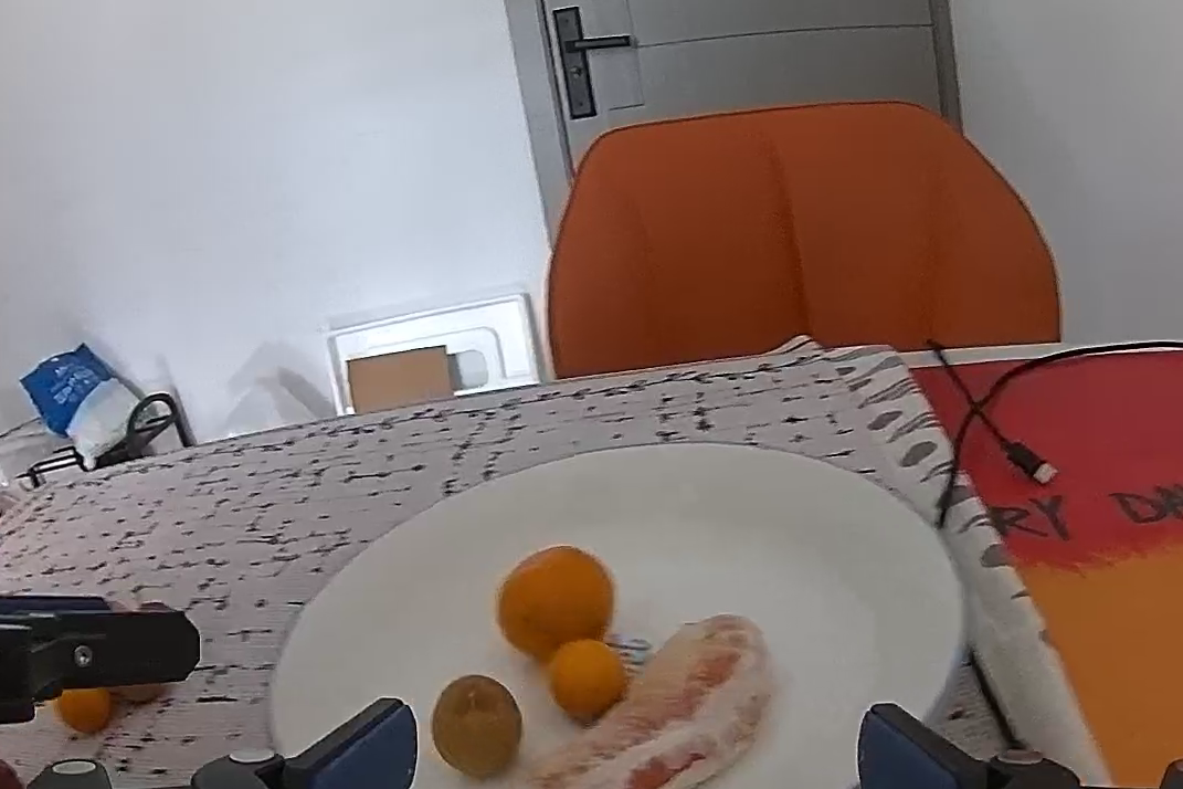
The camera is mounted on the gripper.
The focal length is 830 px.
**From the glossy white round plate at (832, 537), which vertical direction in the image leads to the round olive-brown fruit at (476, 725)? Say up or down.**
down

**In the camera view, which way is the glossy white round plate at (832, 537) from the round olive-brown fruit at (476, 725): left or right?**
right

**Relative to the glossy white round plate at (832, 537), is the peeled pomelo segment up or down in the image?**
down

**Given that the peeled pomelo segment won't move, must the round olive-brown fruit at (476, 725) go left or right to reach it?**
right

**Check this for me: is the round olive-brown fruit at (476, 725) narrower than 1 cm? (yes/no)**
no

